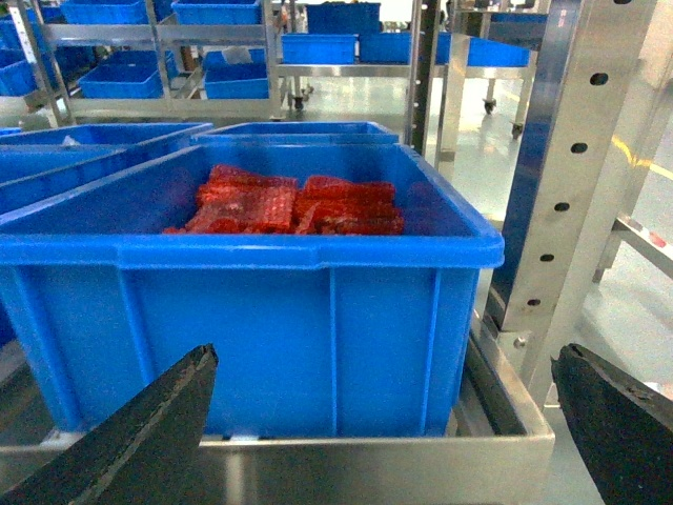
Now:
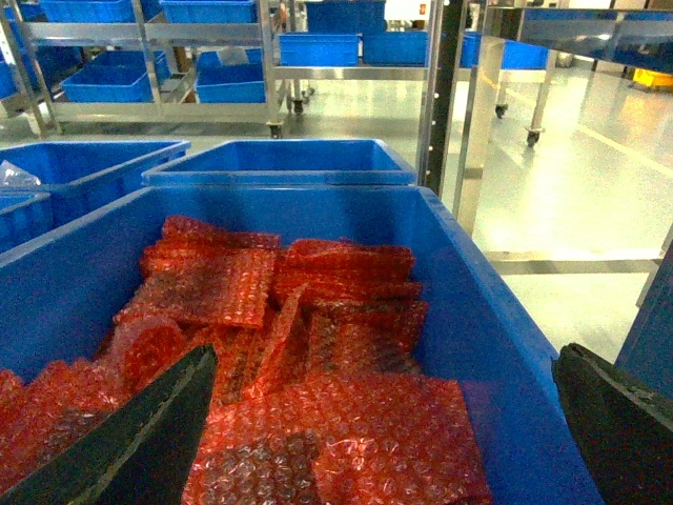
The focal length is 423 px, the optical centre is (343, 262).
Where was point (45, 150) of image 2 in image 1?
[90, 132]
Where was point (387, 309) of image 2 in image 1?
[375, 223]
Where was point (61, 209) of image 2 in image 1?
[131, 161]
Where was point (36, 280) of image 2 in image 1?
[145, 187]
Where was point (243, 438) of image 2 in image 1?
hidden
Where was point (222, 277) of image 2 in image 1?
[258, 201]
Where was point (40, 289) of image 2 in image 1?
[147, 193]
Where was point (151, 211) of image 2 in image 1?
[201, 162]
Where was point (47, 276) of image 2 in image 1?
[150, 186]
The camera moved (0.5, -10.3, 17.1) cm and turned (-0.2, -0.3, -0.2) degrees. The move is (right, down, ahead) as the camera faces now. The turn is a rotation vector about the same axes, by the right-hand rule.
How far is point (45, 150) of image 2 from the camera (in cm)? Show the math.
Same point in image 1: (90, 132)
Lens distortion: small
Without the rotation = (90, 132) rotated by (0.2, 0.3, 0.2) degrees = (93, 130)
Parallax in x = 93 - 45 = 48 px
Pixels from centre = 93 - 343 = -250 px
Depth = (focal length * move right - pixels from centre * move ahead) / parallax = (423 * 0.5 - (-250) * 17.1) / 48 = (211.5 - (-4275)) / 48 = 4486.5 / 48 = 93.5 cm
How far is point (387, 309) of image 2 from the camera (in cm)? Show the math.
Same point in image 1: (375, 223)
Lens distortion: small
Without the rotation = (375, 223) rotated by (0.2, 0.3, 0.2) degrees = (377, 222)
Parallax in y = 222 - 309 = -87 px
Pixels from centre = 222 - 262 = -40 px
Depth = (focal length * move down - pixels from centre * move ahead) / parallax = (423 * (-10.3) - (-40) * 17.1) / (-87) = (-4356.9 - (-684)) / (-87) = -3672.9 / (-87) = 42.2 cm
